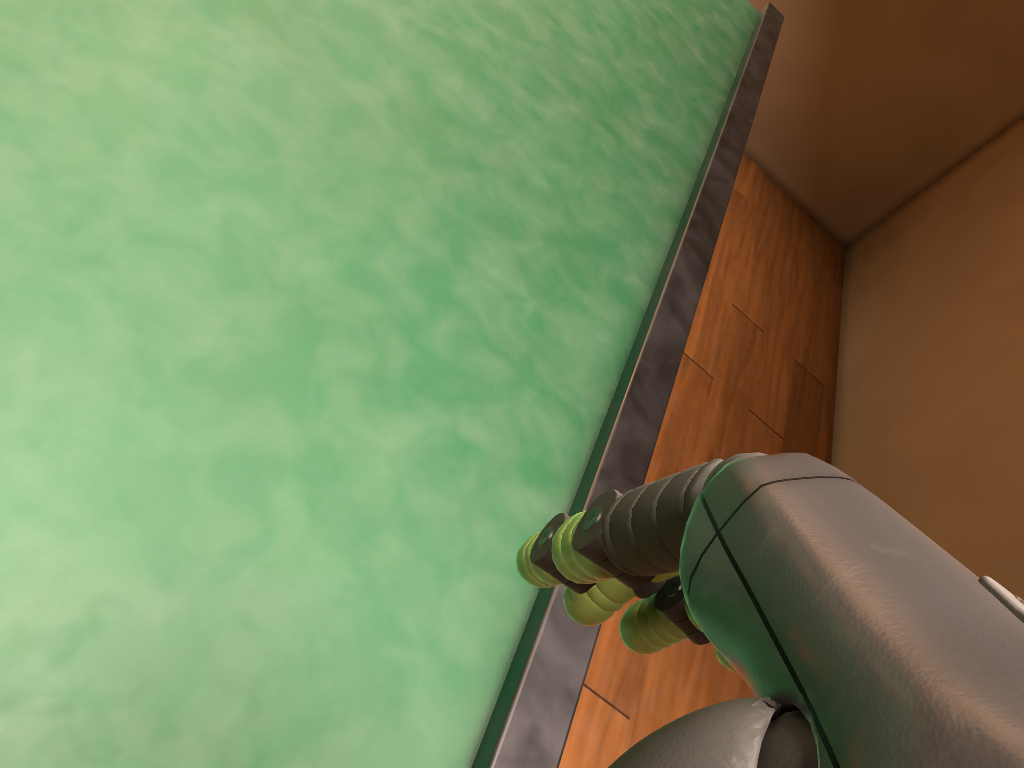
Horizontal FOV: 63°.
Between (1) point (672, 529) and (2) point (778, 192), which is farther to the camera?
(2) point (778, 192)

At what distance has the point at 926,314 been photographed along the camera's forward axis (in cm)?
244.6

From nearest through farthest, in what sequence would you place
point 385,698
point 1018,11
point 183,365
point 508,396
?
point 385,698 → point 183,365 → point 508,396 → point 1018,11

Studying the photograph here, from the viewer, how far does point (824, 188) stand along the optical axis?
3123mm

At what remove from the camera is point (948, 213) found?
274.7 cm

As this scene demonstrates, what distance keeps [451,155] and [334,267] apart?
0.659ft

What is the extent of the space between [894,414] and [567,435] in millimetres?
1891

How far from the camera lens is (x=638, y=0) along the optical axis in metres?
1.179

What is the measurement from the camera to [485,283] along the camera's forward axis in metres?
0.662

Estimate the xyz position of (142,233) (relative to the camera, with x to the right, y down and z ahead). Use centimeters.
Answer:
(-21.9, -8.9, 50.0)

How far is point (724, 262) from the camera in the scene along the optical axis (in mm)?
2586

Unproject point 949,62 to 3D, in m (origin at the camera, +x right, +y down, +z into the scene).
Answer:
(1.423, -1.046, 2.743)

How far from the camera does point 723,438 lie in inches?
82.30

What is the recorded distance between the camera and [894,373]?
2.376 meters

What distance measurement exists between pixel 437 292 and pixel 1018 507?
60.54 inches

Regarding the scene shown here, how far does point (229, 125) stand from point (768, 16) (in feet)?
3.771

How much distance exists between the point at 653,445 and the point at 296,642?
317 mm

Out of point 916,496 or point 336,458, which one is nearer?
point 336,458

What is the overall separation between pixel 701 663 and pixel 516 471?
123.0 centimetres

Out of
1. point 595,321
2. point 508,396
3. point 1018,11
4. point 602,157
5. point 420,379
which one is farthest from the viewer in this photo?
point 1018,11

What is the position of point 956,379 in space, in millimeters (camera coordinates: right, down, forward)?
(1121, -11, 2127)

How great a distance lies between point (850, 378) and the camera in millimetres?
2555

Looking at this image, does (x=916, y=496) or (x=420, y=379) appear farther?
(x=916, y=496)
